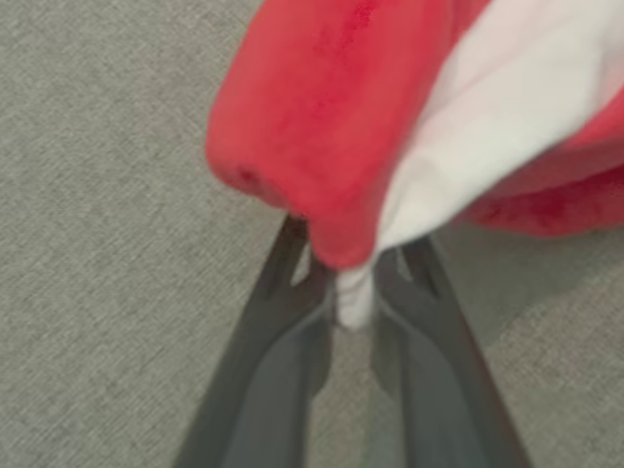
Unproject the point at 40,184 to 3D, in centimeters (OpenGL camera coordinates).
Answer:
(-8.1, 1.5, -19.3)

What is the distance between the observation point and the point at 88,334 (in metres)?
0.175

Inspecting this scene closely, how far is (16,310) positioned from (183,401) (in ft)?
0.183

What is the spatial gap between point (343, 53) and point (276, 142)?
0.022 meters

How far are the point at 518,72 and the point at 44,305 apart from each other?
14.1cm

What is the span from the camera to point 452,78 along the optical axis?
102mm

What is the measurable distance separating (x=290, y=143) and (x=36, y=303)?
0.118m

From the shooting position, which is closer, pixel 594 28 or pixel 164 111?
pixel 594 28

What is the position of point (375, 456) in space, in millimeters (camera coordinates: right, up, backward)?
(15, -51, -154)

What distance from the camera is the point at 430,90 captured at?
0.332ft

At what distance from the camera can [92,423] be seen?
0.168m

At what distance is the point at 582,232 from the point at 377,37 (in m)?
0.084

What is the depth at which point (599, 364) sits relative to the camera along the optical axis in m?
0.152

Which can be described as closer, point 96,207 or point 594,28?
point 594,28

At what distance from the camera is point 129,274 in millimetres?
178

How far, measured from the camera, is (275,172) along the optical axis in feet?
0.303

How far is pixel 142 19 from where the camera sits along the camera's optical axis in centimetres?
20.7

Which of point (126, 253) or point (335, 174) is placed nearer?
point (335, 174)

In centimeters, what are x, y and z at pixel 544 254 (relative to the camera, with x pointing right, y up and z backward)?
(5.8, -0.5, -15.9)

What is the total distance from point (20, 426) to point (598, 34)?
0.531 ft

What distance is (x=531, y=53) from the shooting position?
0.328ft
